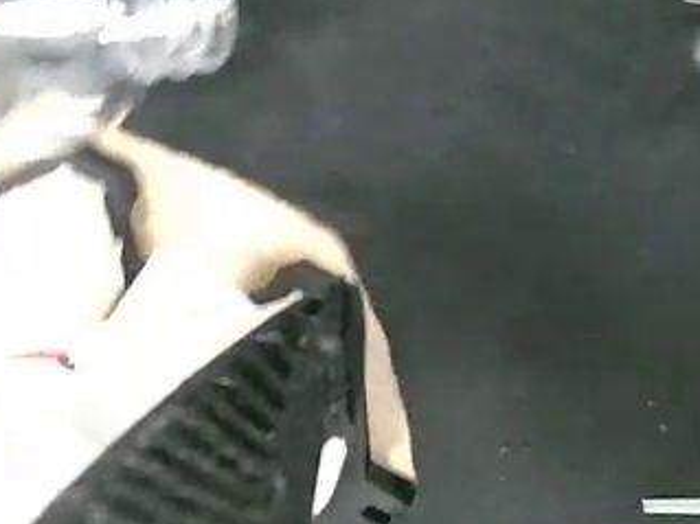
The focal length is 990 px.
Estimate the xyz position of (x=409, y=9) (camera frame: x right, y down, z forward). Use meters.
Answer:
(0.010, -0.044, 0.173)

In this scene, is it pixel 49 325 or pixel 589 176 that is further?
pixel 49 325

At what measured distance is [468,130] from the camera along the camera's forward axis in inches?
7.27

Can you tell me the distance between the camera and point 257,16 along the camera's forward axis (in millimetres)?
181

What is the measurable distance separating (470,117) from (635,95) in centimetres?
3.0

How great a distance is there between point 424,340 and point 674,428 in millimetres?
58

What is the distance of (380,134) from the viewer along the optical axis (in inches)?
7.49

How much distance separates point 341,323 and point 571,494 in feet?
0.427

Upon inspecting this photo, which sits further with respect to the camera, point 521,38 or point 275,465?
point 521,38

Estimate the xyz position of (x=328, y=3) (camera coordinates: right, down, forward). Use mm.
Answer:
(-4, -46, 176)

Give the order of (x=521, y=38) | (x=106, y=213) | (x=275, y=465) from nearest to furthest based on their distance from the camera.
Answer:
1. (x=275, y=465)
2. (x=521, y=38)
3. (x=106, y=213)

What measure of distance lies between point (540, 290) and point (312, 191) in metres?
0.051

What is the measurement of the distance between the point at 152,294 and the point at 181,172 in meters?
0.034

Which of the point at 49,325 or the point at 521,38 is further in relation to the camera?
the point at 49,325

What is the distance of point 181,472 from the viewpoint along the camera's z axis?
10.1 centimetres

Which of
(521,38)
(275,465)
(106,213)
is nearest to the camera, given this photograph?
(275,465)

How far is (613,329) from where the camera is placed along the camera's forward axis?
0.673ft

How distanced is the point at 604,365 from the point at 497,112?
0.064 metres

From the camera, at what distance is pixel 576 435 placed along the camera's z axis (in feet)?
0.737

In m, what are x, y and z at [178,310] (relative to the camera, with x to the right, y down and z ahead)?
(-0.037, 0.010, 0.225)

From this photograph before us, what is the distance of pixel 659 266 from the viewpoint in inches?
7.60

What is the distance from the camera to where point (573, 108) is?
17.7 centimetres

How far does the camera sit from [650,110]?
17.3 cm
